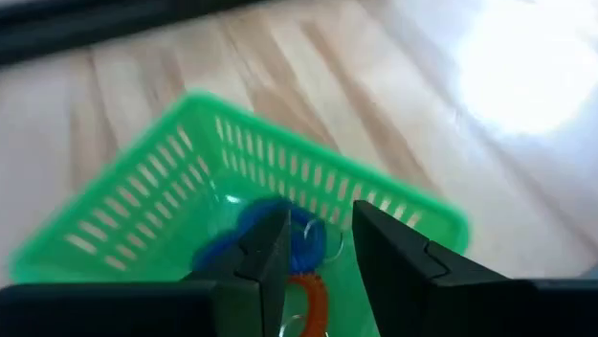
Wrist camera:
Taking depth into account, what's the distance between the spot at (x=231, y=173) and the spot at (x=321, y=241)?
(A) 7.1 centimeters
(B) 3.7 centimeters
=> A
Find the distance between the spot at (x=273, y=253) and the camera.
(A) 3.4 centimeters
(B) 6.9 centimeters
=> B
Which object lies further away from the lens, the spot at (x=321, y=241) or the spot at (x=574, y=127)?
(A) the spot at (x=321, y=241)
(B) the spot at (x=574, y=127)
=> B
